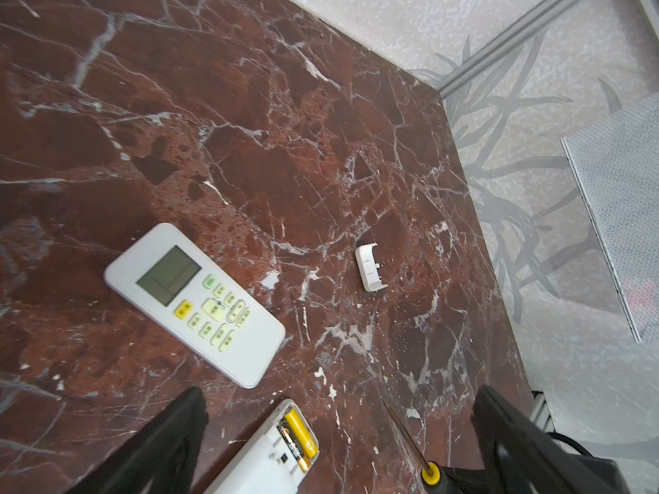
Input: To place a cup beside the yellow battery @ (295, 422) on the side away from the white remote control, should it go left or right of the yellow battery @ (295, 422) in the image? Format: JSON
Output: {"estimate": "right"}
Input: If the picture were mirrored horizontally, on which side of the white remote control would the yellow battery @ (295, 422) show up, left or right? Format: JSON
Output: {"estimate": "left"}
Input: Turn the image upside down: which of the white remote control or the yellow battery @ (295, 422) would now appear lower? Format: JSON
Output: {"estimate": "the white remote control"}
